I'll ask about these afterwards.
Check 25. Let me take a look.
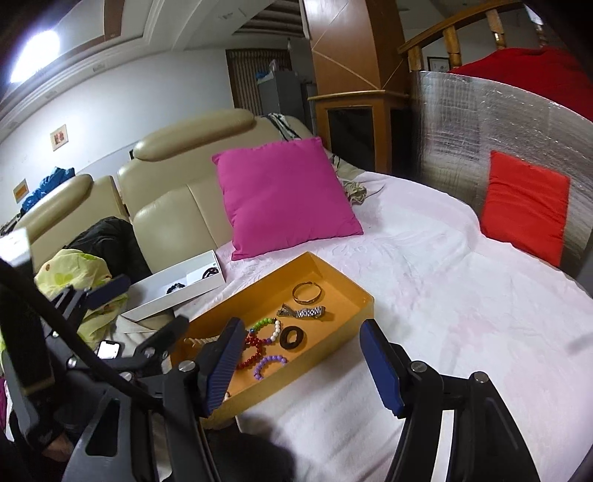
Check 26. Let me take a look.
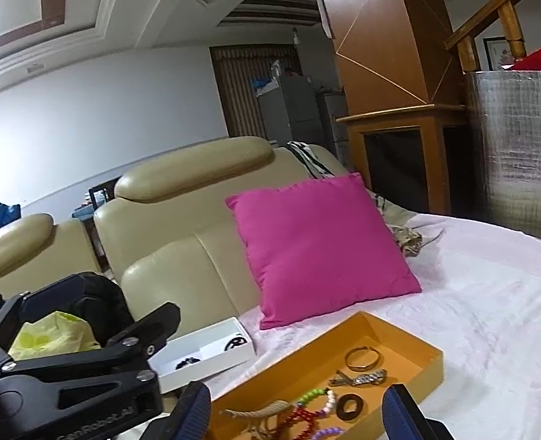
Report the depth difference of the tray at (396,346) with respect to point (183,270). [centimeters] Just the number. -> -30.6
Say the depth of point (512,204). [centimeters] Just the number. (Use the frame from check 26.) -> 100.6
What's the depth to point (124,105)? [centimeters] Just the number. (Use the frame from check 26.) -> 396.7
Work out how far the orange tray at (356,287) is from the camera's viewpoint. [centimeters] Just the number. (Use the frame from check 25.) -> 39.5
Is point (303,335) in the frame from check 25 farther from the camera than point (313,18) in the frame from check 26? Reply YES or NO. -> NO.
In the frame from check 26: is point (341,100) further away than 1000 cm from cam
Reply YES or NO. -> NO.
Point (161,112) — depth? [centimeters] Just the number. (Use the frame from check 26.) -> 422.8
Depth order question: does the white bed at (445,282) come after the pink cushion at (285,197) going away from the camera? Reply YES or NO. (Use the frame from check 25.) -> NO.
